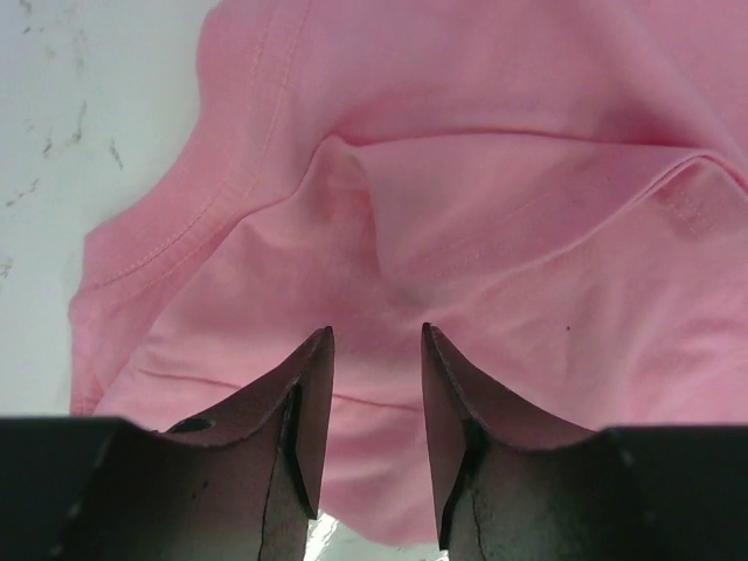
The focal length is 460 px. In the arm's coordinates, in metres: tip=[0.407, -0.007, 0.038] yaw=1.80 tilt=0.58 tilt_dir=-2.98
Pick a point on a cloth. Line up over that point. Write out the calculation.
Cloth: at (512, 174)
Where the gripper would land: (373, 315)
Offset right in the picture ≈ 0.047 m
Offset up in the picture ≈ 0.051 m
Picture right, in the arm's axes = (cos(yaw), sin(yaw)) = (cos(1.80), sin(1.80)) = (-0.227, 0.974)
Picture up, in the arm's axes = (-sin(yaw), cos(yaw)) = (-0.974, -0.227)
Move = offset right × picture right + offset up × picture up = 0.047 × (-0.227, 0.974) + 0.051 × (-0.974, -0.227) = (-0.060, 0.034) m
New position = tip + move = (0.407, -0.007) + (-0.060, 0.034) = (0.347, 0.027) m
Length of the move = √((-0.060)² + 0.034²) = 0.069 m
Lined up already (within 0.02 m)? 0.069 ≥ 0.02, so no
